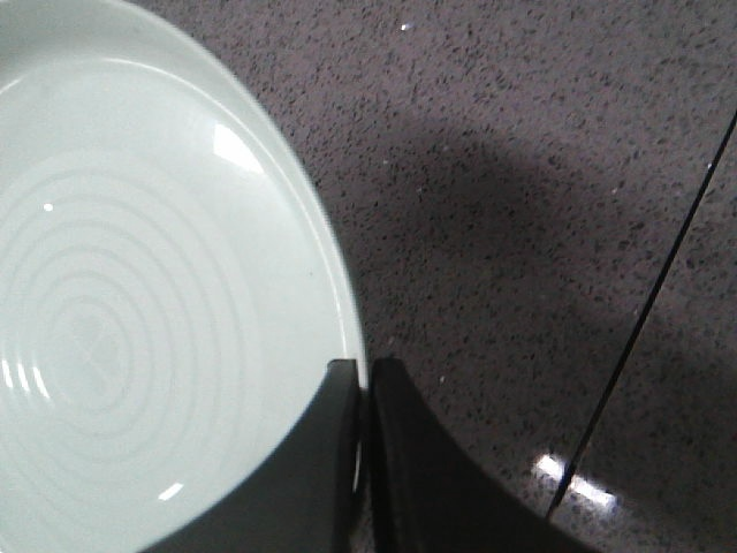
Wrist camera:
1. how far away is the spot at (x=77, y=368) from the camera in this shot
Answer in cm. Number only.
16
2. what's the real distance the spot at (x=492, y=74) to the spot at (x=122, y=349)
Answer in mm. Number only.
201
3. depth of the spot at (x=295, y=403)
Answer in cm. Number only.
13
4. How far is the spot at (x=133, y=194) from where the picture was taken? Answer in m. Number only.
0.15
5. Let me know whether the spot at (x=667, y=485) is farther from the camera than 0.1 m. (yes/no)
Yes
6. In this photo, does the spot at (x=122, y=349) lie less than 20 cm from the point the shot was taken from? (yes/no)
Yes
